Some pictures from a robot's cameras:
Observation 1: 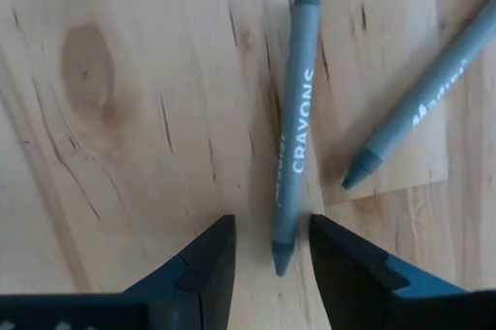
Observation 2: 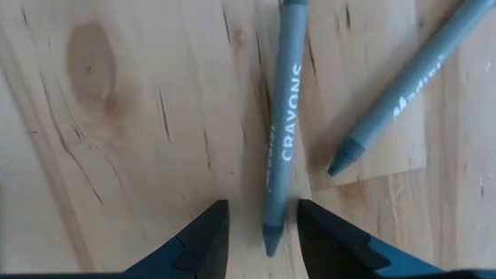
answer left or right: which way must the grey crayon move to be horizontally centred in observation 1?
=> Left.
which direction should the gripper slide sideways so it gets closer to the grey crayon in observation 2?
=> Right.
